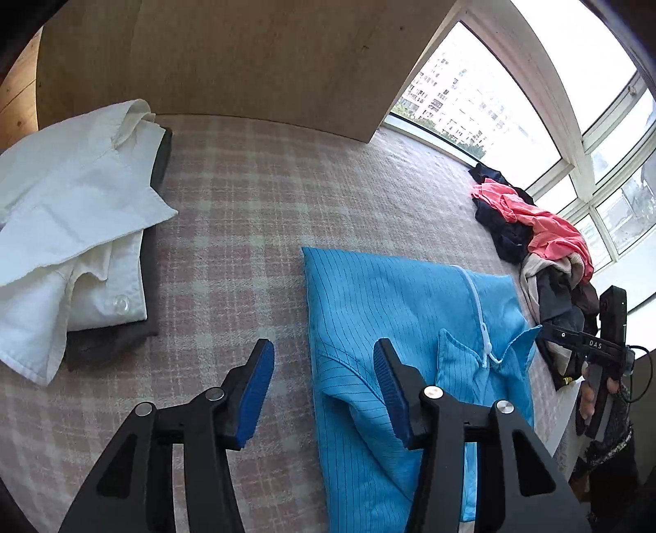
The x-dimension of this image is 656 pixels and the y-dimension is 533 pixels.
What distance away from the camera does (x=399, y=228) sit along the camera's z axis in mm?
292

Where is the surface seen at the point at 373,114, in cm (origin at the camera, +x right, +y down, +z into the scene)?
(7.5, -25.1, 32.5)

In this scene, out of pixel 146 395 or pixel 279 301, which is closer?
pixel 146 395

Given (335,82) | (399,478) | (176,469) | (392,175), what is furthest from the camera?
(392,175)

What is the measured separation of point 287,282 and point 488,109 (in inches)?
26.71

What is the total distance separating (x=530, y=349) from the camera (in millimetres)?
227

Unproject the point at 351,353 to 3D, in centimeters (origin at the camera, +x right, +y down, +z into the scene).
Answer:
(1.6, 4.6, 14.4)

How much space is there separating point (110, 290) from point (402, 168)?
1.371ft

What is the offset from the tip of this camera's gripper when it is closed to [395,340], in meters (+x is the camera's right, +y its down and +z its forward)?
(0.049, 0.009, 0.033)

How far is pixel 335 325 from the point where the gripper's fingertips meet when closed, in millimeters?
24

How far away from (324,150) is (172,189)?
0.20m

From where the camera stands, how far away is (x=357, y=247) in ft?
0.81

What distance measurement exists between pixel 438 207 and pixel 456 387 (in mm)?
295

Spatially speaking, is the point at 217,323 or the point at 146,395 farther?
the point at 217,323

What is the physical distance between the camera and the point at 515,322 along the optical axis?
238mm

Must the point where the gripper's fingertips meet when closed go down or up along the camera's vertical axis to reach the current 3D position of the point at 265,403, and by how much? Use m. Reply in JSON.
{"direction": "down", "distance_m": 0.049}

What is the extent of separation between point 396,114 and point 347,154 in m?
0.25

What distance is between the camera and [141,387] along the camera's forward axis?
0.383 feet

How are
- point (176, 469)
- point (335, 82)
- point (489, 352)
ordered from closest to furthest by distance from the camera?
point (176, 469), point (489, 352), point (335, 82)

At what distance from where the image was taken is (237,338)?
16.1 centimetres

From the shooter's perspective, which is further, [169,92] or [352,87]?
[352,87]

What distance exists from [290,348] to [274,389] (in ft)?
0.10

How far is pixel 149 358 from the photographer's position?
128mm

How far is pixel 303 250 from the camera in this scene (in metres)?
0.20

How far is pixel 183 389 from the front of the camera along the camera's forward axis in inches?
5.10

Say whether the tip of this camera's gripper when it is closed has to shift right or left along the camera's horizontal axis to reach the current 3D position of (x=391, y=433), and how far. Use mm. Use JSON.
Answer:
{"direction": "right", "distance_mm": 42}

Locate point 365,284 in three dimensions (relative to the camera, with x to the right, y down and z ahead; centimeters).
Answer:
(2.9, 0.5, 17.8)
